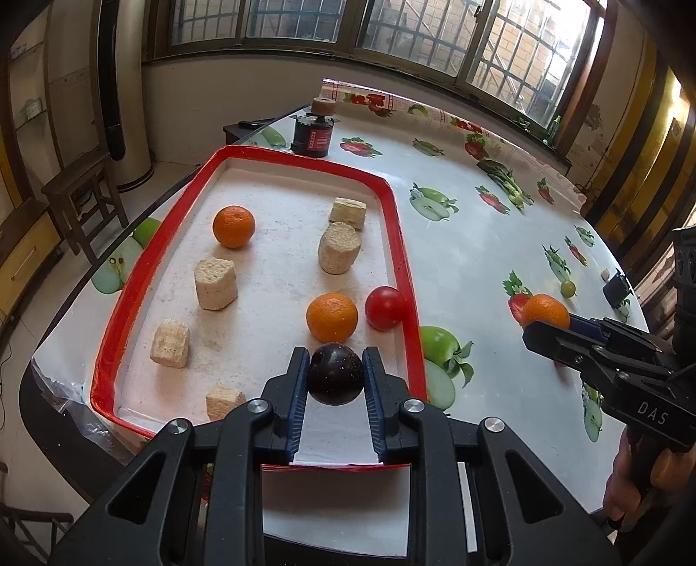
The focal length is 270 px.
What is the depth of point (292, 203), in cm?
27.5
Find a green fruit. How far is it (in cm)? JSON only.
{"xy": [148, 227], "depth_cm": 20.2}
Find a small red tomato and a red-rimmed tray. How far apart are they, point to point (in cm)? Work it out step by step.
Small red tomato: pixel (385, 305), depth ≈ 19.0 cm
Red-rimmed tray: pixel (122, 337), depth ≈ 13.5 cm
Offset in the image plane ≈ 17.9 cm
Depth offset = 19.0 - 13.5 = 5.5 cm
Total distance = sqrt(offset in the image plane^2 + depth offset^2) = sqrt(17.9^2 + 5.5^2) = 18.7 cm
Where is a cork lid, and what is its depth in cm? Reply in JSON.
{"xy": [322, 107], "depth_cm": 31.7}
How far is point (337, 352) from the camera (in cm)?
11.4
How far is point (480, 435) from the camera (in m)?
0.07
